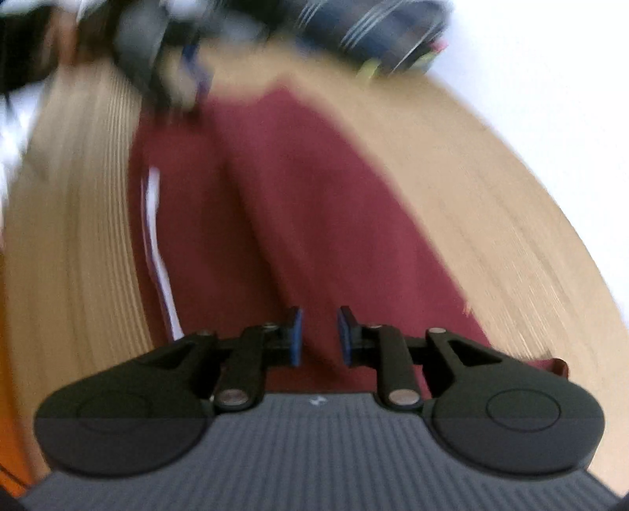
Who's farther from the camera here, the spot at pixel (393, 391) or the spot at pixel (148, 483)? spot at pixel (393, 391)
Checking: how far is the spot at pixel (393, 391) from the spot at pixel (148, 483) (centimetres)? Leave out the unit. 5.6
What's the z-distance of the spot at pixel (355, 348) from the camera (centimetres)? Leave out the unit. 10.4
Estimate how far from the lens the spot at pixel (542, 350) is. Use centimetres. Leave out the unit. 32.4
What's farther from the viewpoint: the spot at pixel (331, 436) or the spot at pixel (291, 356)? spot at pixel (291, 356)
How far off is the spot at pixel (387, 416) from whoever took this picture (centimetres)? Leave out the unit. 5.5
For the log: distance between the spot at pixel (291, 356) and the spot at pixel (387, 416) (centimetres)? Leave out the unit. 5.2
